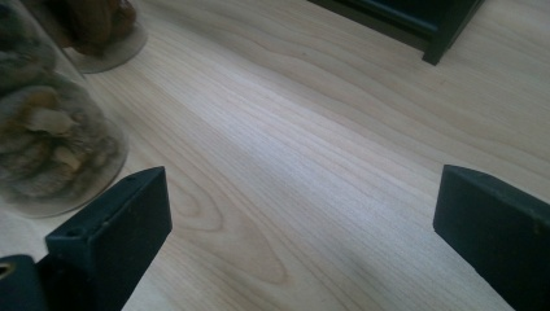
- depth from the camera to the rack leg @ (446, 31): 0.154 metres.
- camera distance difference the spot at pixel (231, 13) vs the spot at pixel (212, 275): 0.087 metres.
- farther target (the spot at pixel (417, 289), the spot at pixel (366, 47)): The spot at pixel (366, 47).
